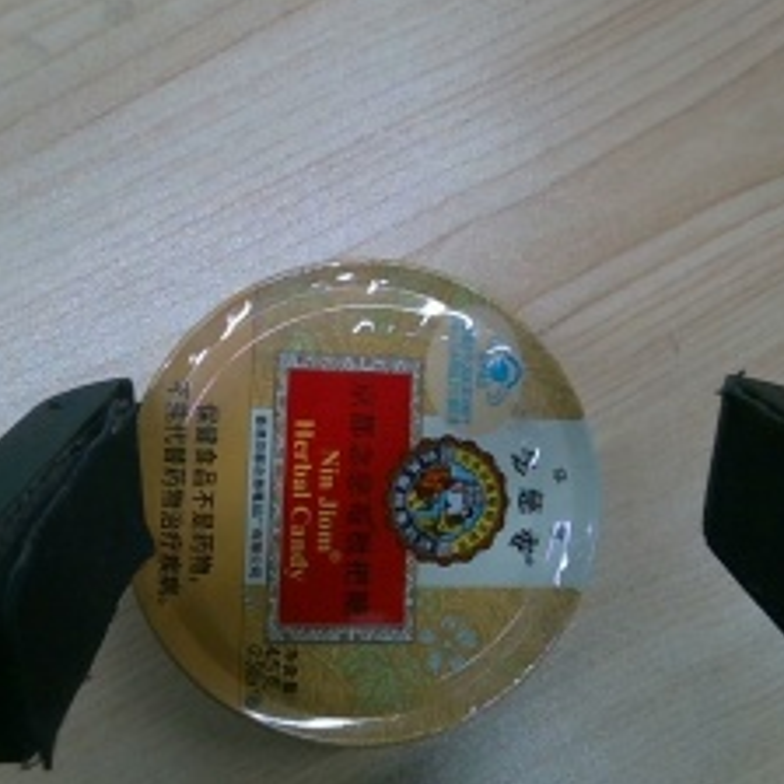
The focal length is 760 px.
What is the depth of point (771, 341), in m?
0.140
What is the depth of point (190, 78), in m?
0.131
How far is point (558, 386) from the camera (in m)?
0.111
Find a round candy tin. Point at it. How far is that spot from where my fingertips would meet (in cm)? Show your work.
Where the fingertips would meet: at (412, 421), depth ≈ 11.2 cm
Round candy tin: at (372, 488), depth ≈ 10.7 cm
Ahead = object depth - fingertip depth = 10.7 - 11.2 = -0.5 cm
Right of the fingertips ≈ -0.6 cm
Down from the fingertips ≈ 0.9 cm
Distance = sqrt(ahead^2 + right^2 + down^2) = sqrt((-0.5)^2 + (-0.6)^2 + 0.9^2) = 1.2 cm
